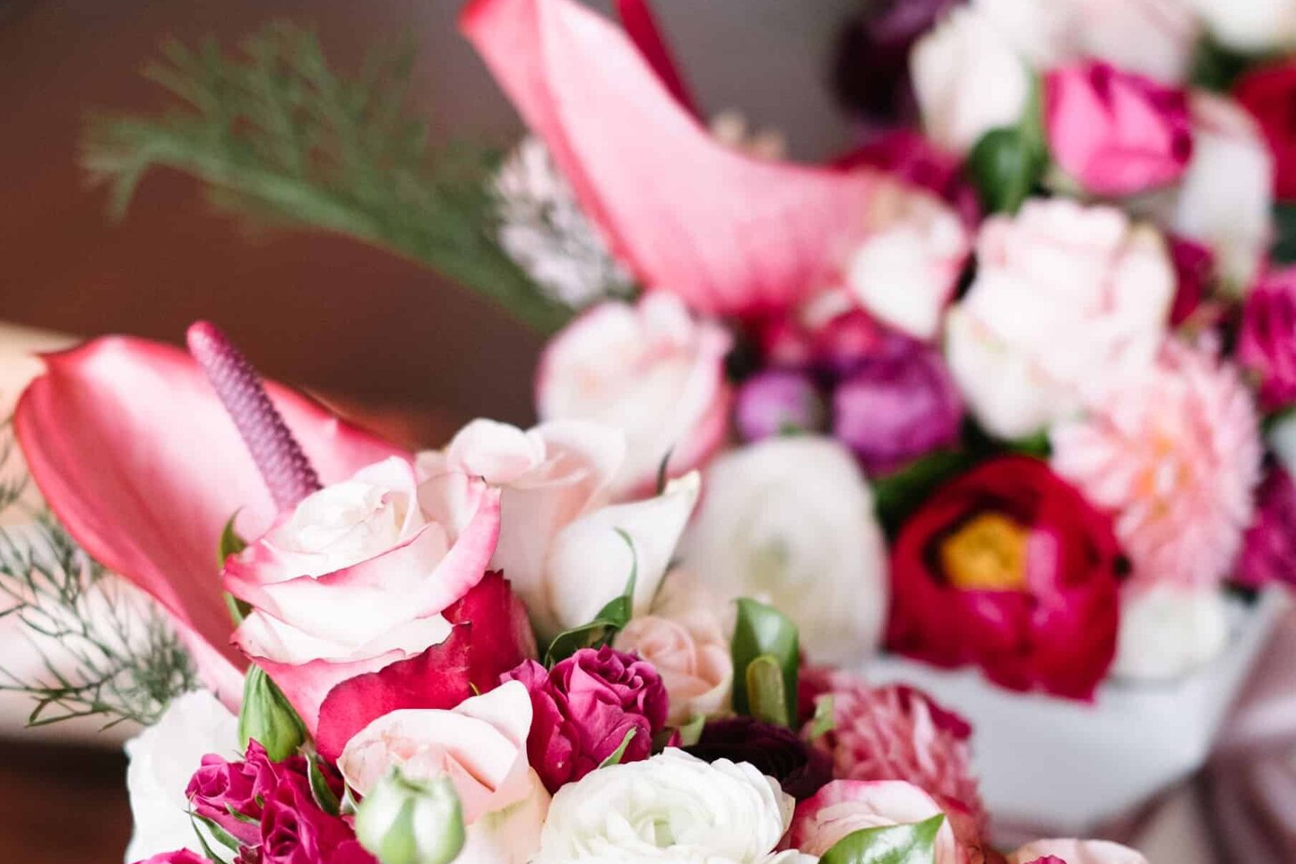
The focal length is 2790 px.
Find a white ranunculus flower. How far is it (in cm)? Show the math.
Pixel: (660, 825)
Opposite edges: (540, 842), (791, 807)
Apparent size = sqrt((791 - 540)**2 + (842 - 807)**2) = 253 px
Real size ~ 4.8 cm
Depth = focal length * real size / apparent size = 2790 * 4.8 / 253 = 52.9 cm
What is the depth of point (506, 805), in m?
0.534
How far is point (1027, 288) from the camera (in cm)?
75.9
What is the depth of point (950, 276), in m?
0.774
